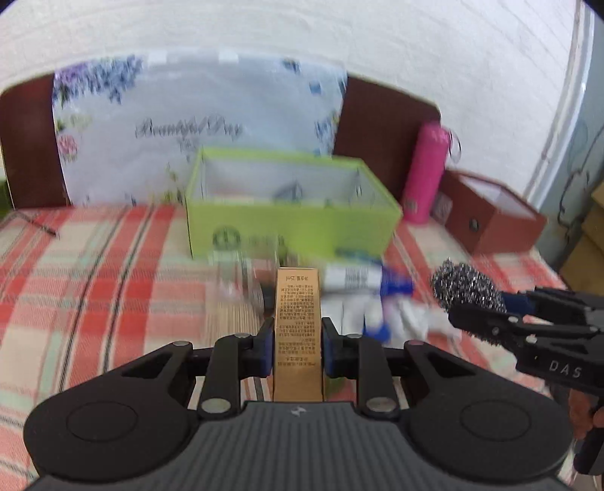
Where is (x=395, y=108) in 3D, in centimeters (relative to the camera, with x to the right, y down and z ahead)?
(17.3, -25.9, 42.8)

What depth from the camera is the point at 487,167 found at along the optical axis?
0.577 metres

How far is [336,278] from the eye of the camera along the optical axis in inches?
10.38

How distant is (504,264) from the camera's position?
486mm

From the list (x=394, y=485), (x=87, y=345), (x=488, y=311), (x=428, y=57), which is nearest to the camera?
(x=394, y=485)

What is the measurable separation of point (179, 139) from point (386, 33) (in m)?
0.392

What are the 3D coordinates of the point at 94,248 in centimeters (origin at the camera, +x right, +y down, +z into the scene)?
(-29.0, -0.9, 32.3)

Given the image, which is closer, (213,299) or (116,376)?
(116,376)

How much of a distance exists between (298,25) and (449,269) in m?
0.407

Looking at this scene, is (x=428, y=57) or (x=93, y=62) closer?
(x=93, y=62)

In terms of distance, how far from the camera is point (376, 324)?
239 millimetres

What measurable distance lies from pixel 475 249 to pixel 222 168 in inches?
19.03

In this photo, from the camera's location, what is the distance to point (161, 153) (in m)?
0.395

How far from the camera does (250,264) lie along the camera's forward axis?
360mm

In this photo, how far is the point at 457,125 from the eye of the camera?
0.490m

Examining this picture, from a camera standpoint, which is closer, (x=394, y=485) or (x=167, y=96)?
(x=394, y=485)

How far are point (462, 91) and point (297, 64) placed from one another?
358 millimetres

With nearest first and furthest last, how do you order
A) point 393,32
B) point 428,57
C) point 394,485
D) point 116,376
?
point 394,485
point 116,376
point 393,32
point 428,57

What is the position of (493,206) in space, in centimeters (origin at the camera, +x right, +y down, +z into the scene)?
(35.0, -8.7, 41.1)

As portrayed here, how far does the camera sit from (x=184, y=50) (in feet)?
1.014

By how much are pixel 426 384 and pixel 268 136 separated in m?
0.427

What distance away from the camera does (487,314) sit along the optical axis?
5.87 inches

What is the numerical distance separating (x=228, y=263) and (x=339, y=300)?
0.159 m
